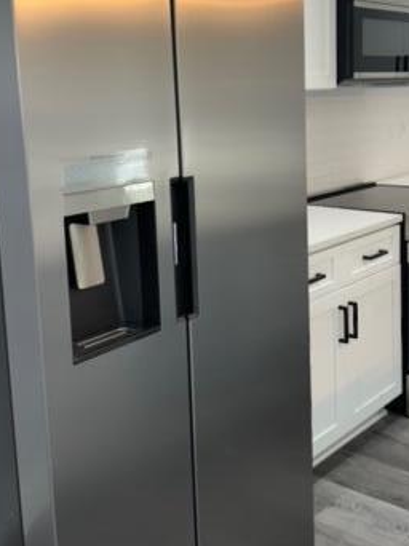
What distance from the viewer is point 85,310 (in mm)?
1607

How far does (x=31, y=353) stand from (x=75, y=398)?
137 mm

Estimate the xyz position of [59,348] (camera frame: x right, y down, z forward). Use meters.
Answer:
(-0.28, 0.15, 1.45)

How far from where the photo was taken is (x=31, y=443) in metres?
1.50

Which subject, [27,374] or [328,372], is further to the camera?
[328,372]

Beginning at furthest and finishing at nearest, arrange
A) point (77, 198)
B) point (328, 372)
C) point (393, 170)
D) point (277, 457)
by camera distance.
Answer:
1. point (393, 170)
2. point (328, 372)
3. point (277, 457)
4. point (77, 198)

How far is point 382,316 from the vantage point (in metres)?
2.97

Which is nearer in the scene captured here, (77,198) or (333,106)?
(77,198)

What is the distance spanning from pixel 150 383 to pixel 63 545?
36 cm

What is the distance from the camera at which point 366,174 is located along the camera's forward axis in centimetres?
384

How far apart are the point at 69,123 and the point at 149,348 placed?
1.78 feet

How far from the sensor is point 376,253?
286 cm

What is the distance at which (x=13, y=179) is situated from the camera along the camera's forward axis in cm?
137

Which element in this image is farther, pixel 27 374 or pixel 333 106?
pixel 333 106

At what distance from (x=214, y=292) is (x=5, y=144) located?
2.14 ft

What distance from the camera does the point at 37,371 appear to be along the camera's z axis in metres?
1.44

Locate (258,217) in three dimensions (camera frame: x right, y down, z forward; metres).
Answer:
(0.14, -0.15, 1.87)

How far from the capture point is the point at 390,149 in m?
4.02

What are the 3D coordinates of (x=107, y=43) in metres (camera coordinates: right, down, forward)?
(-0.20, -0.47, 1.44)

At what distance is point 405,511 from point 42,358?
5.56ft

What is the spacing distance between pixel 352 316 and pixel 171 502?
1.23 m

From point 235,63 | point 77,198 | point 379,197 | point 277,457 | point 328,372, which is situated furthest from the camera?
point 379,197

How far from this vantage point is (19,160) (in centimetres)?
134
